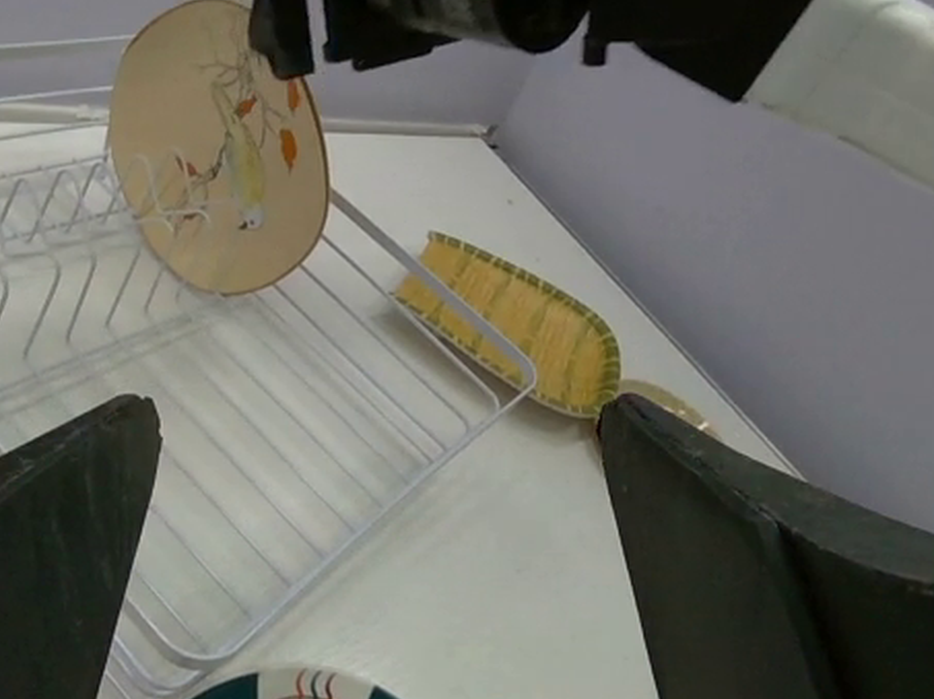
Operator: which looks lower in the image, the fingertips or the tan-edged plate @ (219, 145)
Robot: The fingertips are lower in the image.
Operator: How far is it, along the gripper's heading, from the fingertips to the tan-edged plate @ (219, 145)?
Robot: 354 mm along the approach axis.
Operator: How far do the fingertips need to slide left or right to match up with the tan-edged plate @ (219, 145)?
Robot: Should be 122 mm left.
